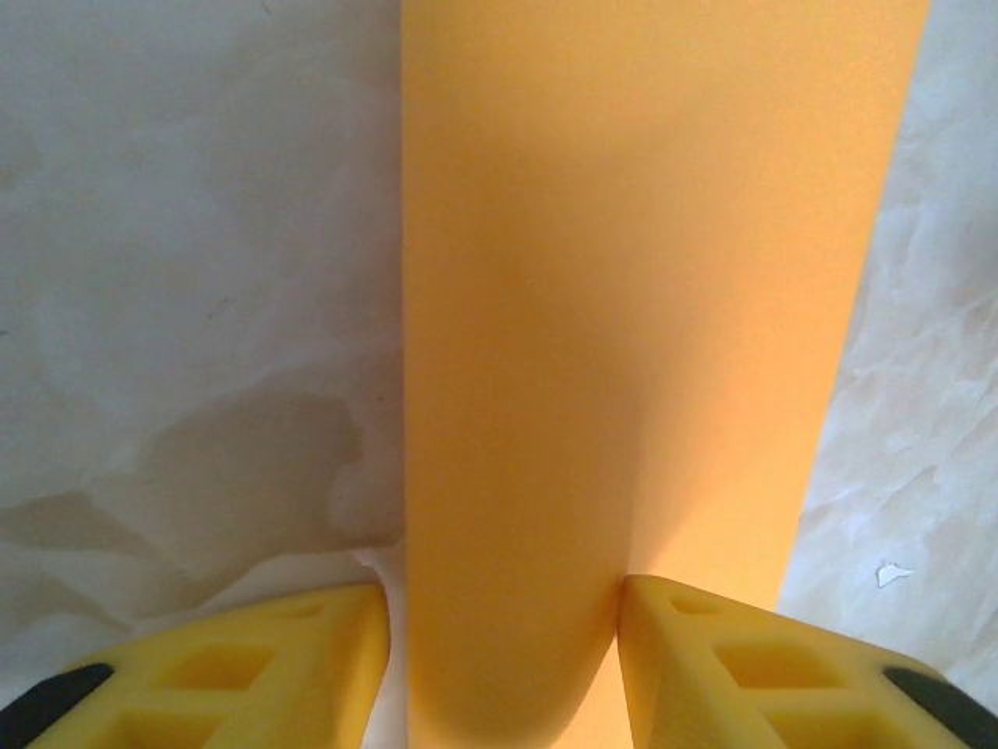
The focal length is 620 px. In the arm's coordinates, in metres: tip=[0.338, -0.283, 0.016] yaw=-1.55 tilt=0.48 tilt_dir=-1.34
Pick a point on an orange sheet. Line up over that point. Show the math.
Orange sheet: pixel (643, 180)
Going straight down, the gripper lands at: (494, 603)
Gap right in the image ~ 0.022 m
Gap up in the image ~ 0.062 m
Image right, in the arm's axes = (cos(yaw), sin(yaw)) = (cos(-1.55), sin(-1.55)) = (0.021, -1.000)
Image up, in the arm's axes = (-sin(yaw), cos(yaw)) = (1.000, 0.021)
Move = gap right * image right + gap up * image up = 0.022 * (0.021, -1.000) + 0.062 * (1.000, 0.021) = (0.062, -0.021) m
New position = tip + move = (0.338, -0.283) + (0.062, -0.021) = (0.400, -0.304) m
Distance to move = sqrt(0.062**2 + (-0.021)**2) = 0.065 m
Lined up to begin with (within 0.02 m)? 0.065 >= 0.02, so no
